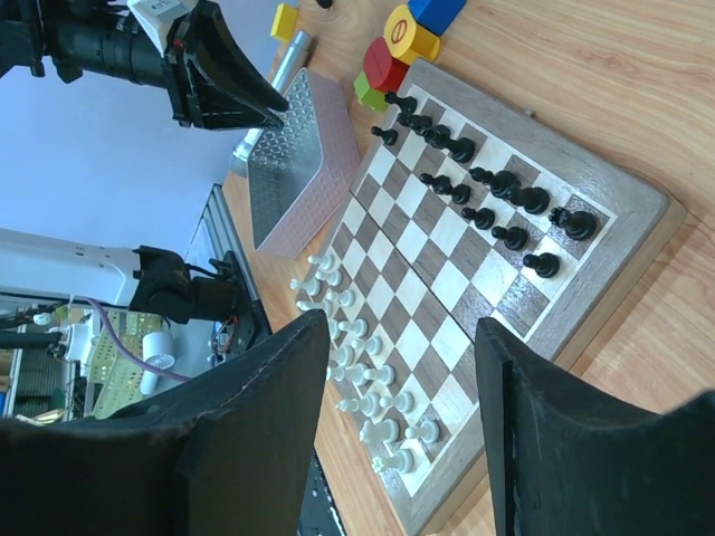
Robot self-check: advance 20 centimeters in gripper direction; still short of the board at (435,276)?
No.
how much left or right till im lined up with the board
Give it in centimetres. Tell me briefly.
It's 1.8 centimeters to the right.
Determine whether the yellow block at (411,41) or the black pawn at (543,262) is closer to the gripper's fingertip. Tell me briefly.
That would be the black pawn.
